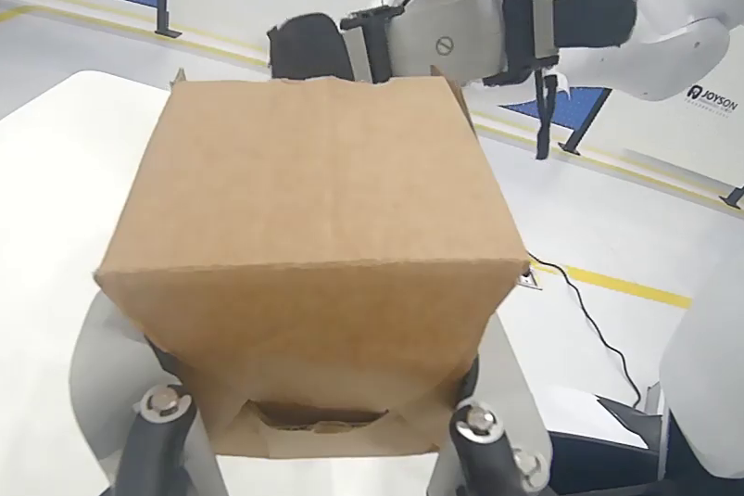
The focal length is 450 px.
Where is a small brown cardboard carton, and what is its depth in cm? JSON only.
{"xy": [320, 246], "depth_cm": 7.7}
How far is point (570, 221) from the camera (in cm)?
225.9
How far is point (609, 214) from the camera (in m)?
2.43
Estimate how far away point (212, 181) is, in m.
0.09
